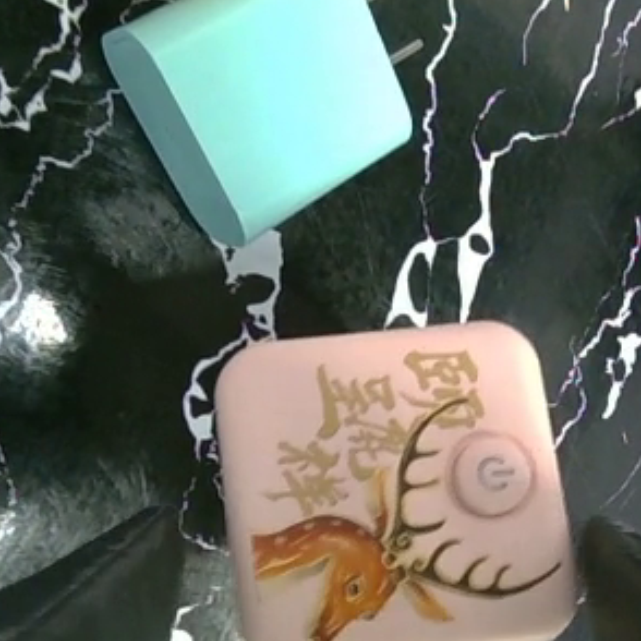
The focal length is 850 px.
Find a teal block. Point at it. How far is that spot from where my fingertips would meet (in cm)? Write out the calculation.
Where the fingertips would meet: pixel (382, 537), depth ≈ 14.9 cm
Teal block: pixel (262, 86), depth ≈ 15.0 cm
Forward = object depth - fingertip depth = 15.0 - 14.9 = 0.1 cm
Right of the fingertips ≈ -2.1 cm
Down from the fingertips ≈ -7.9 cm
Total distance = √(forward² + right² + down²) = √(0.1² + (-2.1)² + (-7.9)²) = 8.2 cm
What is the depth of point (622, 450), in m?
0.27
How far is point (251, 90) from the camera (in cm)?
14.9
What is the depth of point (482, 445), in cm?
13.7
